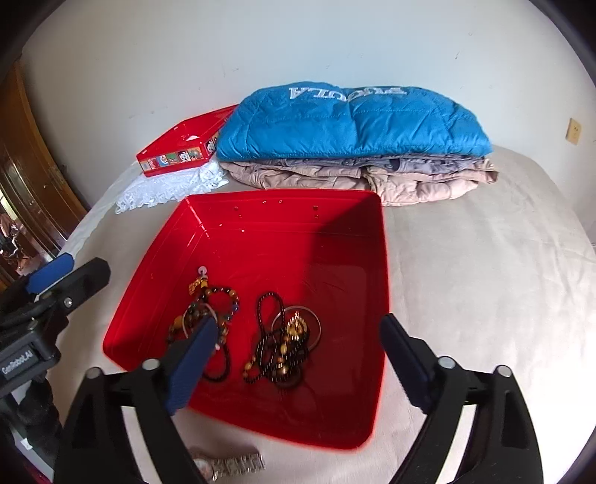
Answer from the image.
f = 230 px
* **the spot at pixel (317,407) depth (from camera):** 165 mm
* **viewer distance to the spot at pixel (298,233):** 293 mm
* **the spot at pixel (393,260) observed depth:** 246 mm
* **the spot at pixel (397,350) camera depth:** 83 mm
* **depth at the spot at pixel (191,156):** 423 mm
